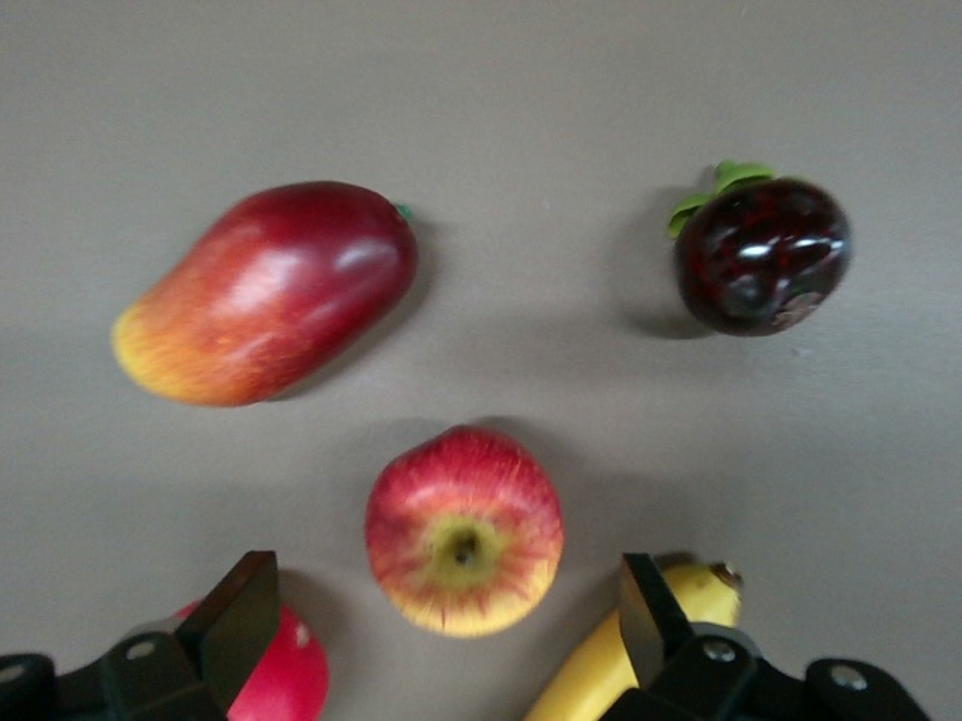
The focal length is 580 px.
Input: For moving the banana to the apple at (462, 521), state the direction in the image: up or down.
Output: Up.
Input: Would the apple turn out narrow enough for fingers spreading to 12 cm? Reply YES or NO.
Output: YES.
